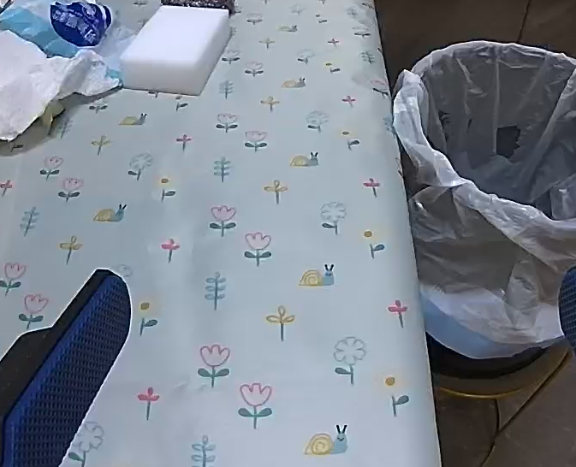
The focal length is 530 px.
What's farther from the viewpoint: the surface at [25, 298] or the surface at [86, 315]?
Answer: The surface at [25, 298].
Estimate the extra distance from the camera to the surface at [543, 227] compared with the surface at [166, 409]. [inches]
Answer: 3.4 in.
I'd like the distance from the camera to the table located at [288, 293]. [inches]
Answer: 11.6 in.
